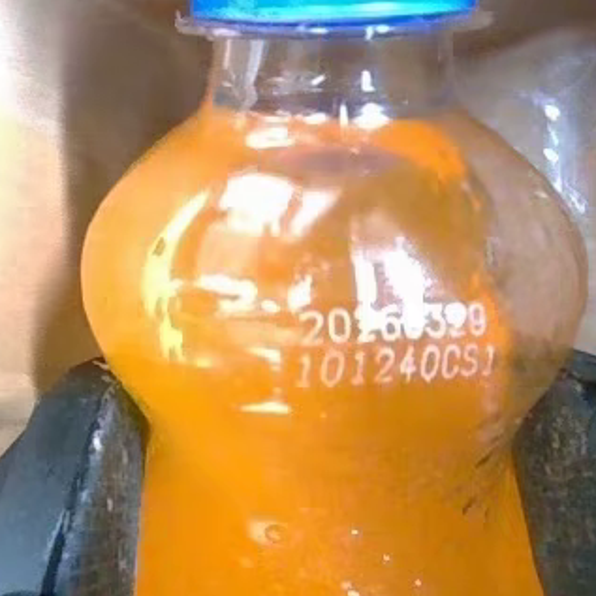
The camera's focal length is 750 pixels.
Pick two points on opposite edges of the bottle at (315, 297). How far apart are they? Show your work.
Real size ≈ 5.7 cm
Opposite edges: (85, 297), (583, 297)
Apparent size = 583 - 85 = 498 px
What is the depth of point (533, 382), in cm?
7.8
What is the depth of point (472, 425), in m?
0.076
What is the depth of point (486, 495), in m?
0.082
